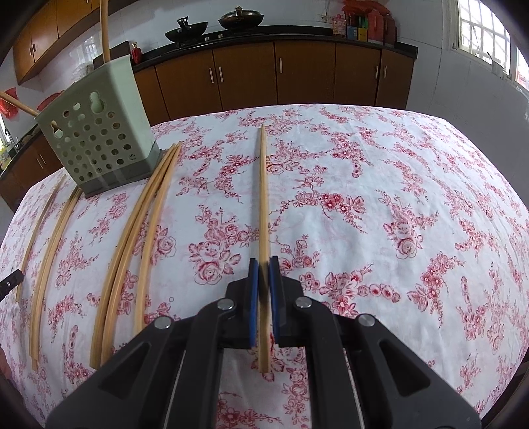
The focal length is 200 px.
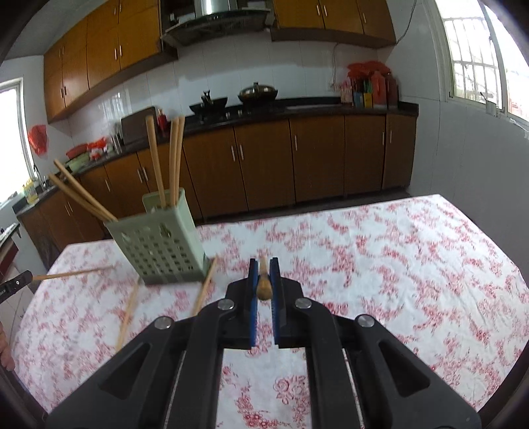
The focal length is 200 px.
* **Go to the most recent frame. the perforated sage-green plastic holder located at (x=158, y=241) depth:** 10.1 in
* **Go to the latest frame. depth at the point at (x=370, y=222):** 15.1 in
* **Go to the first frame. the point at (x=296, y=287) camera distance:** 3.5 in
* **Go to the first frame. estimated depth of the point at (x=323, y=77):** 42.3 in
